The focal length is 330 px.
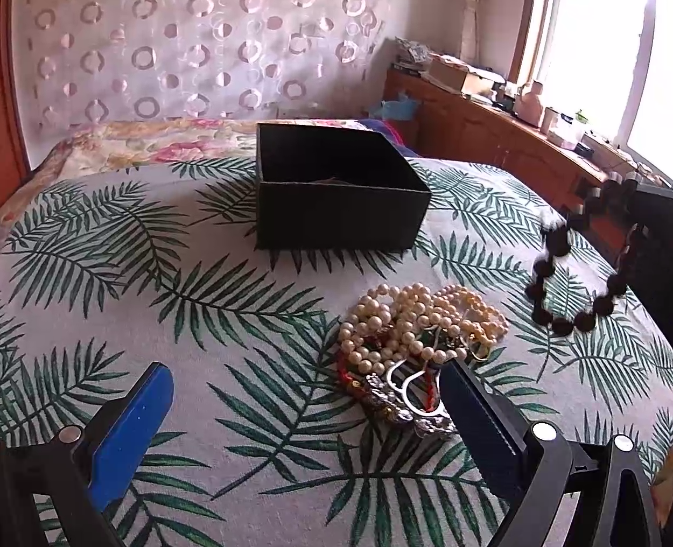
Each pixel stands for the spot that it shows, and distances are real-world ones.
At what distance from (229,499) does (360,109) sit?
235.1 cm

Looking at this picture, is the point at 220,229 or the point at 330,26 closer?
the point at 220,229

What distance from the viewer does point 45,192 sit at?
0.255 meters

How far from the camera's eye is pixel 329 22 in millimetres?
1627

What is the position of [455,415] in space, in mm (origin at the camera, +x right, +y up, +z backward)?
(39, -45, -95)

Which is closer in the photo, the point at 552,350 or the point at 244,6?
the point at 552,350

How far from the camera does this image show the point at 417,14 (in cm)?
175.0

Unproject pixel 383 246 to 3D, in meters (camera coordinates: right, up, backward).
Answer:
(0.037, 0.021, -0.263)

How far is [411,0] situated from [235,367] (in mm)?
2508

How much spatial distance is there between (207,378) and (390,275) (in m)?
0.149

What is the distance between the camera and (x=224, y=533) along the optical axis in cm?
10.4

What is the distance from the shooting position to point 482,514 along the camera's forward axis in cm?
12.4

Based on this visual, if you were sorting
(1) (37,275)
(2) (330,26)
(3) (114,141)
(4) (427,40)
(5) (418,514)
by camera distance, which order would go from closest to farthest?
(5) (418,514), (1) (37,275), (3) (114,141), (2) (330,26), (4) (427,40)

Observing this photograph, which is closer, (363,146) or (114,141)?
(363,146)

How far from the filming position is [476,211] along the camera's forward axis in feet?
1.166

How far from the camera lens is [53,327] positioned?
0.153 m

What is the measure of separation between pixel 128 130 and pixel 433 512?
1.437 metres

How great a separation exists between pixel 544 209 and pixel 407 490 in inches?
16.97

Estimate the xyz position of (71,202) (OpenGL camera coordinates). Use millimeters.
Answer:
(-264, 72, -249)

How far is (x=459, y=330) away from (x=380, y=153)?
0.659 feet

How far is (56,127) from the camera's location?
1338mm

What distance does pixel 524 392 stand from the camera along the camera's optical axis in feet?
0.608

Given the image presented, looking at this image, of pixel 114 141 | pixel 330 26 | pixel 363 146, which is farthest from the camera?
pixel 330 26
